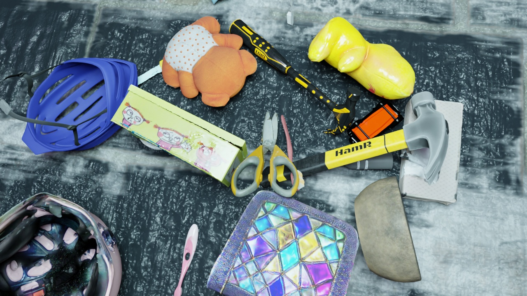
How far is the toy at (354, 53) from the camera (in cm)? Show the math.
Edges: (316, 34), (414, 86)
Real span parallel to the image plane ≈ 19.6 cm
Span in pixels = √((414 - 316)² + (86 - 34)²) = 111 px
Focal length ≈ 380 px
Depth = focal length × real span / span in pixels = 380 × 19.6 / 111 = 67.1 cm
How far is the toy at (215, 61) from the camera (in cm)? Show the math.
Edges: (172, 37), (241, 89)
Real span parallel to the image plane ≈ 16.6 cm
Span in pixels = √((241 - 172)² + (89 - 37)²) = 86 px
Depth = focal length × real span / span in pixels = 380 × 16.6 / 86 = 73.3 cm
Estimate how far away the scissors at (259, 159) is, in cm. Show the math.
Edges: (275, 112), (276, 192)
Real span parallel to the image plane ≈ 13.9 cm
Span in pixels = √((276 - 275)² + (192 - 112)²) = 80 px
Depth = focal length × real span / span in pixels = 380 × 13.9 / 80 = 66.0 cm
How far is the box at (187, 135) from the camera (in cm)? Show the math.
Edges: (122, 102), (238, 165)
Real span parallel to the image plane ≈ 23.6 cm
Span in pixels = √((238 - 122)² + (165 - 102)²) = 132 px
Depth = focal length × real span / span in pixels = 380 × 23.6 / 132 = 67.9 cm
